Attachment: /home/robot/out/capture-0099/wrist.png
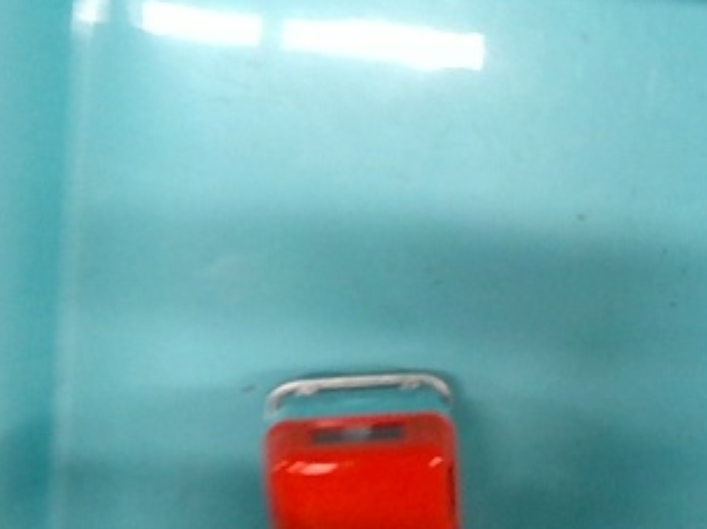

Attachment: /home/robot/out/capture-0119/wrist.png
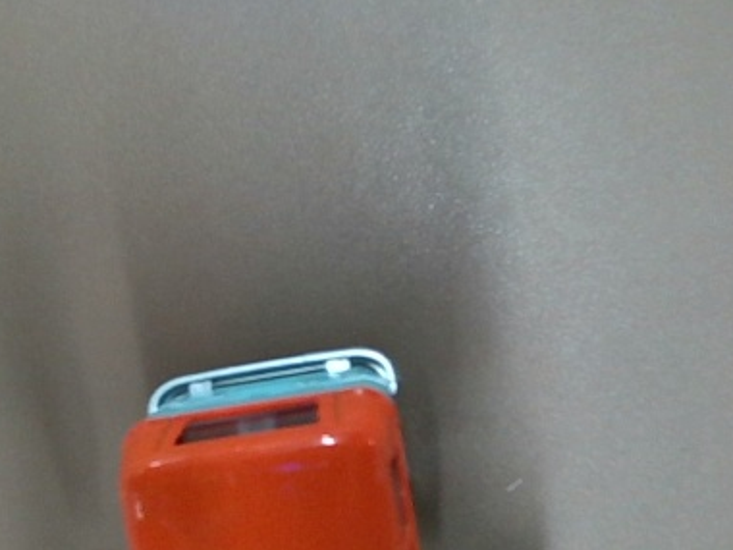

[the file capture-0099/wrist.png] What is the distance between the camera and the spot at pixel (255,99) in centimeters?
Looks like 24.6 cm.
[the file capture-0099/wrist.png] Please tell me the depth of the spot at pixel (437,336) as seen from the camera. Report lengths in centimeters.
Roughly 25.4 cm.
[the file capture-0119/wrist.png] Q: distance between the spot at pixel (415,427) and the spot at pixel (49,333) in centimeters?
My estimate is 8.2 cm.
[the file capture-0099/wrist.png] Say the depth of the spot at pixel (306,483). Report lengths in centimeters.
The camera is 20.6 cm from the spot at pixel (306,483).
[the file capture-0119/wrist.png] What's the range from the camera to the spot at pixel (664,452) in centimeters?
Looks like 16.1 cm.
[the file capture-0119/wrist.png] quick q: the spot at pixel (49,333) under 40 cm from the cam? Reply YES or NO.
YES
